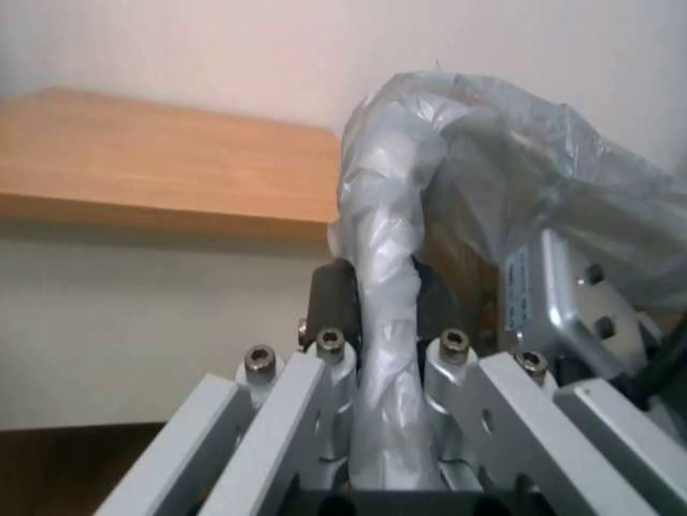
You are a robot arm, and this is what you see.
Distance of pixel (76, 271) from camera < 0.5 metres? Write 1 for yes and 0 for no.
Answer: 1
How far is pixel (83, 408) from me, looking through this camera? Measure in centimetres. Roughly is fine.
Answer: I'd say 29 centimetres.
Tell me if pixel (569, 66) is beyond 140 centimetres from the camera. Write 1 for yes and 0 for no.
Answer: 0
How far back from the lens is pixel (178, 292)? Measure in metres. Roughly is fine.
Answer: That's 0.27 metres.
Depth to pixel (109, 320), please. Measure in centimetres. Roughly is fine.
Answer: About 26 centimetres.
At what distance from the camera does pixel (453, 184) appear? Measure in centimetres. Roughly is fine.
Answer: About 13 centimetres.
